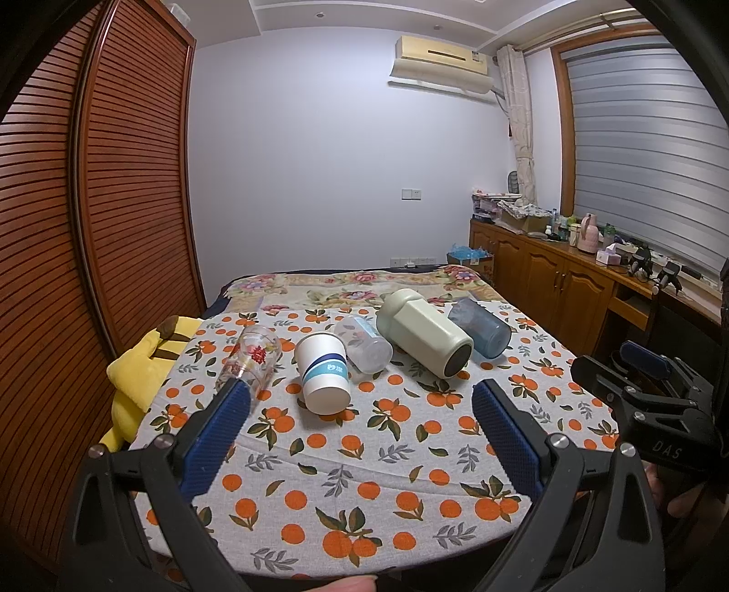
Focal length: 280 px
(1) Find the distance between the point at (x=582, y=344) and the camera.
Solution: Roughly 121.1 centimeters
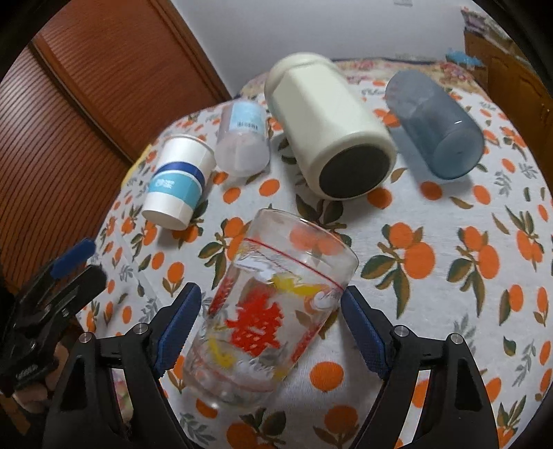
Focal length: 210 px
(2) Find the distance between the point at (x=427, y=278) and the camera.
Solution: Roughly 10.9 centimeters
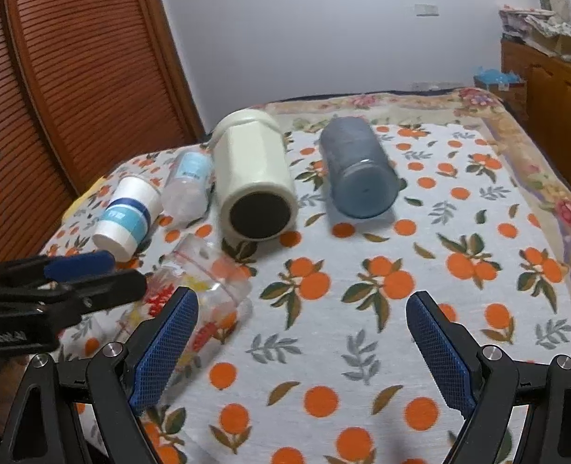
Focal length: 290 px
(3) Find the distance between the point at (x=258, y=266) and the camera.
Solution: Roughly 24.9 centimeters
